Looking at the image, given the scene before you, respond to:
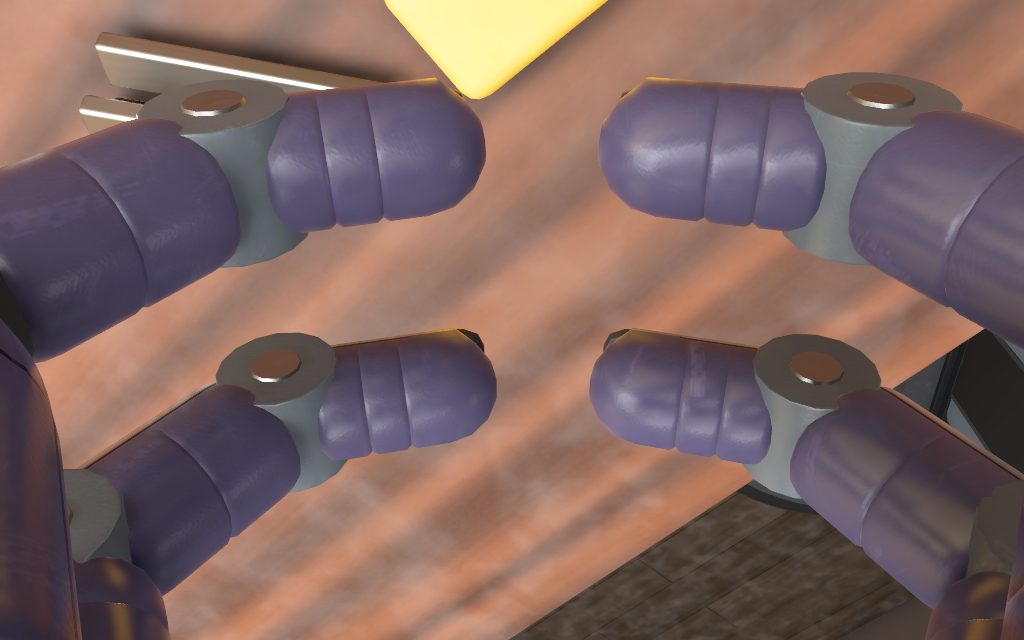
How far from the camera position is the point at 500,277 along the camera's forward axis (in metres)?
0.346

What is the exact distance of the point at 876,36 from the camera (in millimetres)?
292

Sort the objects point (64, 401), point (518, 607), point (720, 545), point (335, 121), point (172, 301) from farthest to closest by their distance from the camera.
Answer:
point (720, 545)
point (518, 607)
point (64, 401)
point (172, 301)
point (335, 121)

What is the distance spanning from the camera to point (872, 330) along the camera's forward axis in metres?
0.360

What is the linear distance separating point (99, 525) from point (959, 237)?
10.9 centimetres

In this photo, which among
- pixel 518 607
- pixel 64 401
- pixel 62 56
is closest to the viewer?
pixel 62 56

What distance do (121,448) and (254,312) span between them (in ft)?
0.790

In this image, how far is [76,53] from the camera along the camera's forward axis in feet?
0.973

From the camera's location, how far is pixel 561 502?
0.418 meters

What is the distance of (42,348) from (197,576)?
398 mm

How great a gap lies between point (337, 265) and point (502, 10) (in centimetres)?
13.0

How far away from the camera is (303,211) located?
0.370 ft

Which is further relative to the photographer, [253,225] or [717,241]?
[717,241]

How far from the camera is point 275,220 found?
0.114 metres

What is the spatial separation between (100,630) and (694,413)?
87mm

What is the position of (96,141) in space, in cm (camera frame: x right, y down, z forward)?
(-4.9, -2.1, 10.0)

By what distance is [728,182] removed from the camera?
0.110 m

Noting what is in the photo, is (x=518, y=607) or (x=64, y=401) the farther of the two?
(x=518, y=607)

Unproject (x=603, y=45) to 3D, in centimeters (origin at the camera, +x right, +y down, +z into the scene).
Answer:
(3.2, -9.5, 29.4)

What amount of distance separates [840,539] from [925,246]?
1624 mm

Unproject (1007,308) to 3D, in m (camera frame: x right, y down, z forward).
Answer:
(0.053, -0.001, 0.090)

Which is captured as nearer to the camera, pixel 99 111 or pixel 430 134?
pixel 430 134

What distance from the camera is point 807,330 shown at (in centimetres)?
36.0
